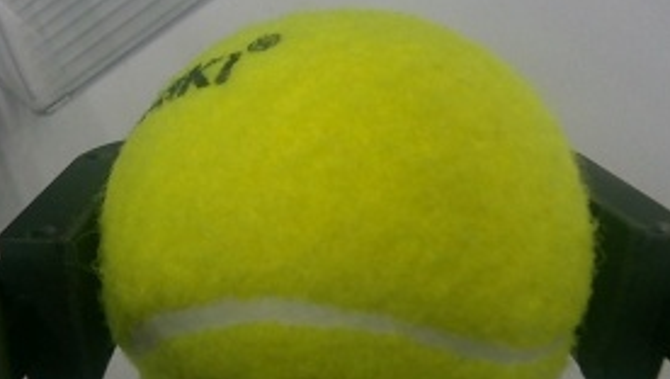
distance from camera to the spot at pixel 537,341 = 6.4cm.
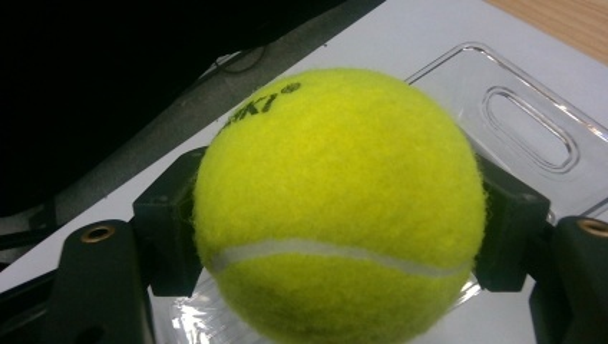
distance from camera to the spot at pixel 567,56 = 23.4cm.
